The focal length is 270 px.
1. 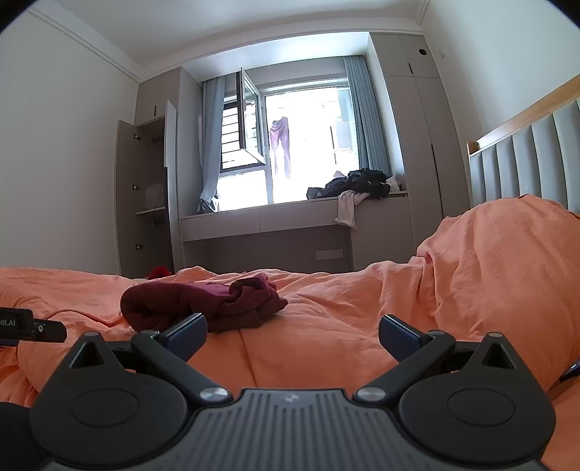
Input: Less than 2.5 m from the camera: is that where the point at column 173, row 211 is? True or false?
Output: true
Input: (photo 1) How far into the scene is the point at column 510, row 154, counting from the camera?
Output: approx. 0.89 m
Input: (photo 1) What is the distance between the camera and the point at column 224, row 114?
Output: approx. 2.66 m
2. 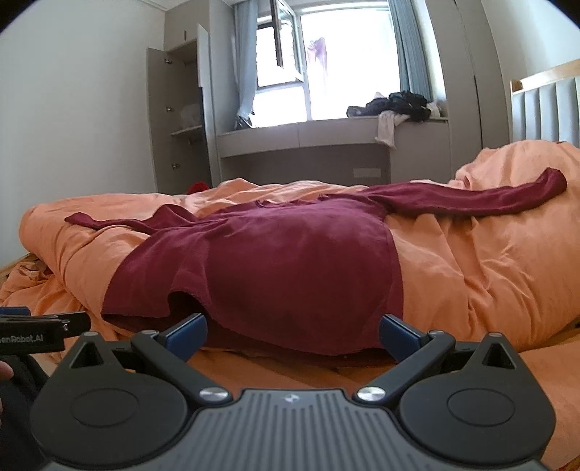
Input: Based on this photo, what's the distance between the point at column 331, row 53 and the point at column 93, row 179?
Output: approx. 2.56 m
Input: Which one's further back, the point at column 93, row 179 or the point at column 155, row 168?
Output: the point at column 155, row 168
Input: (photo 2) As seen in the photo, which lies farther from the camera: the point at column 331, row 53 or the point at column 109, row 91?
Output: the point at column 331, row 53
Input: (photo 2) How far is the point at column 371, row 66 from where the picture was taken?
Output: approx. 2.17 m
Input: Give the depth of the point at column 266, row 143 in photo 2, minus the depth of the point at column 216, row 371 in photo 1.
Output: 1.72 m
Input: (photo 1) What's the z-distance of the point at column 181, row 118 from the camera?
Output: approx. 2.15 m
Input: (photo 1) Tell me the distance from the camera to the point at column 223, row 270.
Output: approx. 2.59 m
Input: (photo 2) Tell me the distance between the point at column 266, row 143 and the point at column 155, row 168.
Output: approx. 1.00 m
